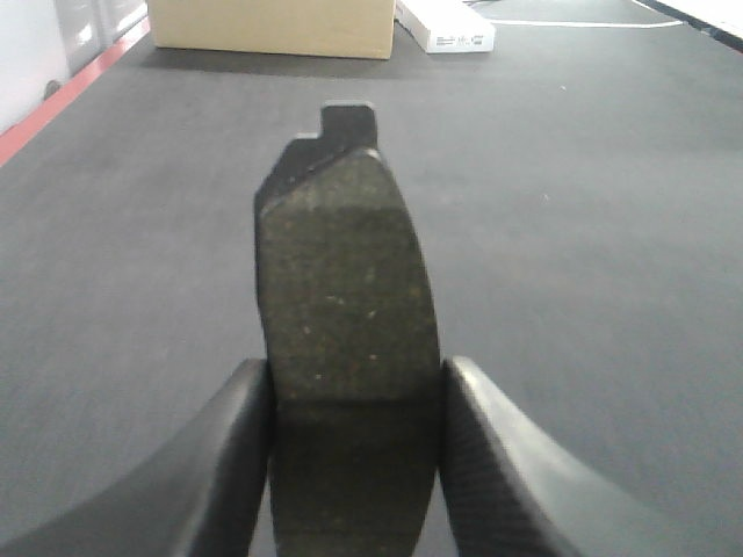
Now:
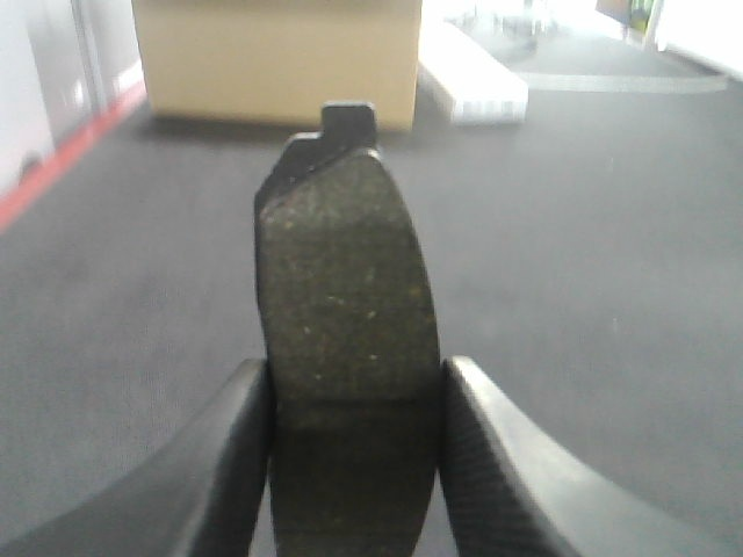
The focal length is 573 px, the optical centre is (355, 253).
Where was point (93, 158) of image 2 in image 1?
[106, 85]
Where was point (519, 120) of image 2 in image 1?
[487, 49]
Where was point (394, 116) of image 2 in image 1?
[373, 46]
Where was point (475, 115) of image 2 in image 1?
[447, 45]
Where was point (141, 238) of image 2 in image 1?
[158, 144]
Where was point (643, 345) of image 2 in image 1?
[568, 209]
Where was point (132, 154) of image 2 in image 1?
[141, 82]
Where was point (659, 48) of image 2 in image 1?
out of view
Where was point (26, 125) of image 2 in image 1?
[46, 56]
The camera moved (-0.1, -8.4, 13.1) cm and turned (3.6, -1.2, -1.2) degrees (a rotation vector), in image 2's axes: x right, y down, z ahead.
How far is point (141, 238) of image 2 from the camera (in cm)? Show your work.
Same point in image 1: (158, 144)
Lens distortion: small
Without the rotation = (158, 144) rotated by (-3.6, 1.2, 1.2) degrees = (175, 178)
Shift in y = 178 - 238 = -60 px
Pixels from centre = 178 - 253 = -75 px
Depth = (focal length * move down - pixels from centre * move ahead) / shift = (573 * (-8.4) - (-75) * 13.1) / (-60) = (-4813.2 - (-982.5)) / (-60) = -3830.7 / (-60) = 63.8 cm
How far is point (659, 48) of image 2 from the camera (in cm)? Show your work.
Same point in image 1: out of view, so can't triangulate
Estimated depth ≈ 161.4 cm
